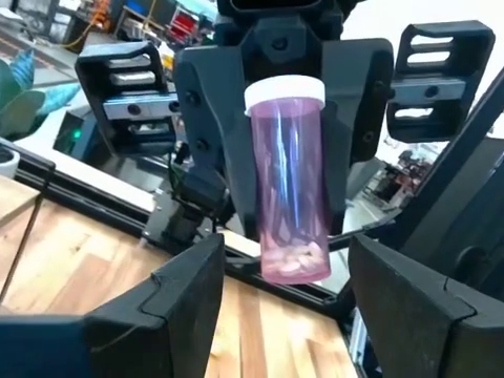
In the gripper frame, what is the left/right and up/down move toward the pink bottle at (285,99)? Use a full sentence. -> To line the gripper up with the pink bottle at (285,99), it should move 0.003 metres left and 0.046 metres up.
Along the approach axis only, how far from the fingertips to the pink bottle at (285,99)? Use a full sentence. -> The fingertips would come level with the pink bottle at (285,99) after a forward move of 0.013 metres.
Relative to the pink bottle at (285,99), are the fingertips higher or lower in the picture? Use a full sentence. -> The fingertips are lower in the picture.
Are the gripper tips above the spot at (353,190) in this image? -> No.
